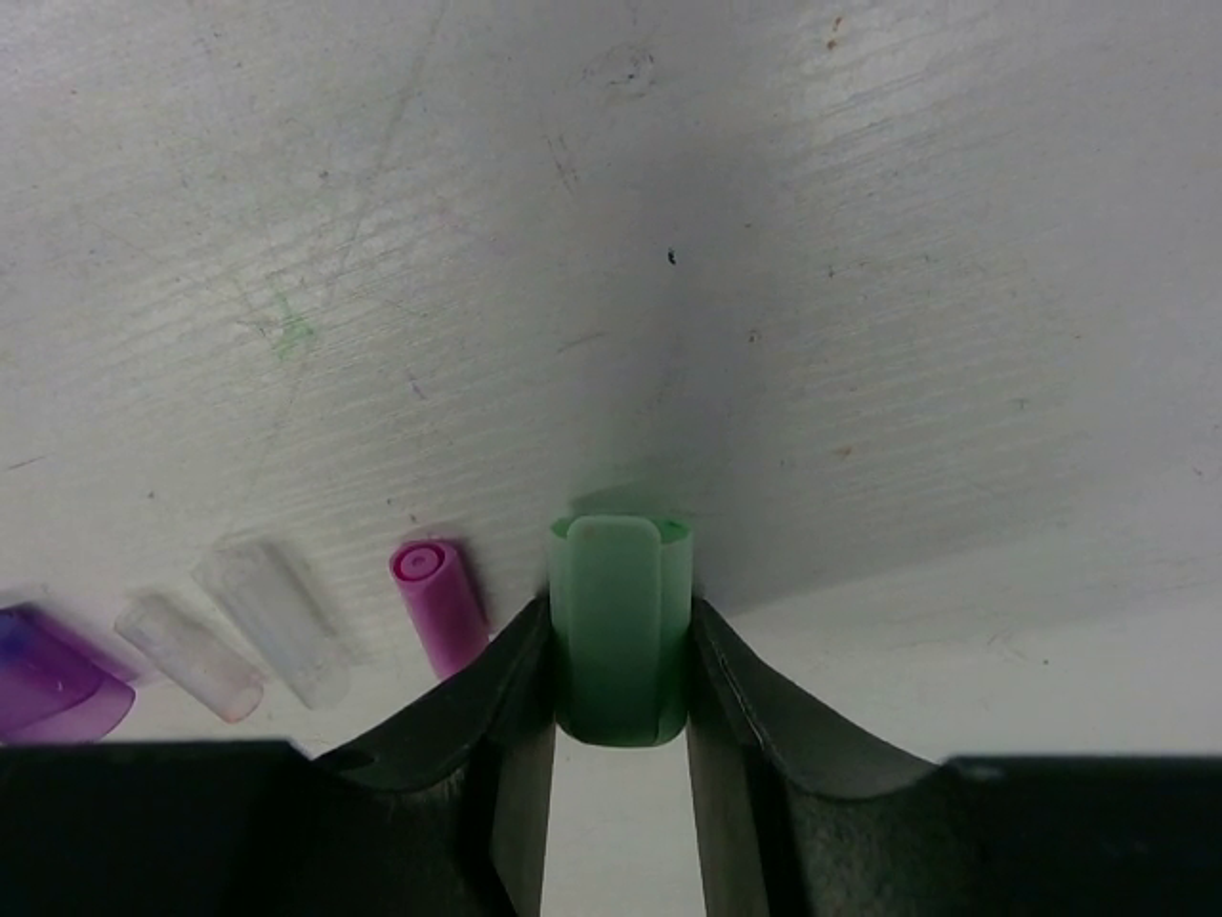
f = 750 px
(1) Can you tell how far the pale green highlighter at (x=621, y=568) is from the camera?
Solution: 12.3 cm
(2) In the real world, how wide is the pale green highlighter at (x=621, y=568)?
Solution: 2.2 cm
